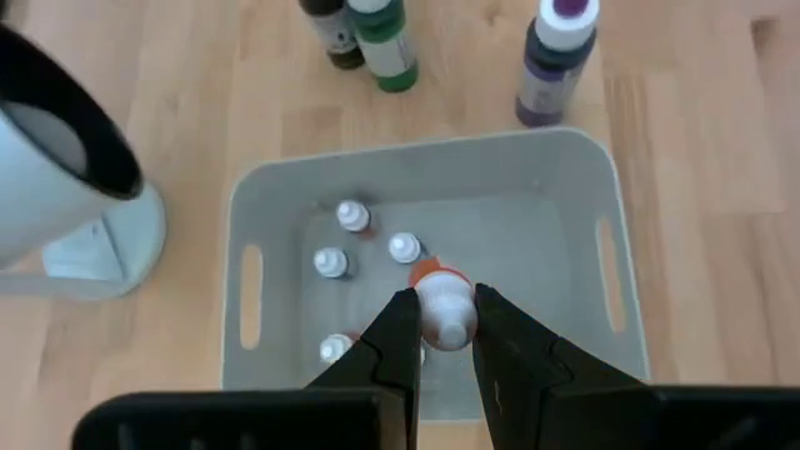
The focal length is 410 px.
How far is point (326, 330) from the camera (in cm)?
26.9
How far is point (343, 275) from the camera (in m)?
0.254
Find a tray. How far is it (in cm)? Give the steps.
Pixel: (588, 188)
Endpoints: (226, 263), (631, 253)
Apparent size = sqrt((631 - 226)**2 + (263 - 253)**2) = 405 px
Real size ~ 19.5 cm
Depth = focal length * real size / apparent size = 410 * 19.5 / 405 = 19.7 cm
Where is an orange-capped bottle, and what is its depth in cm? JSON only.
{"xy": [441, 304], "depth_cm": 9.3}
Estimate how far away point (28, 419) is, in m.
0.293
